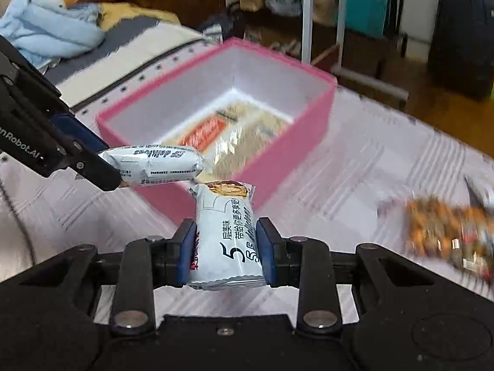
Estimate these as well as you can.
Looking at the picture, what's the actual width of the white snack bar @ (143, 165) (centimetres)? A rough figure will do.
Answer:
3 cm
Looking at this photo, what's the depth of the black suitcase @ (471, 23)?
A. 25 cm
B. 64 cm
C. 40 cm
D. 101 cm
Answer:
D
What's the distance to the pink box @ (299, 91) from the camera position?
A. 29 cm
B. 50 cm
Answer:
B
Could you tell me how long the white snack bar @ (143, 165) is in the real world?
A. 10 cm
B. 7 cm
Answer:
B
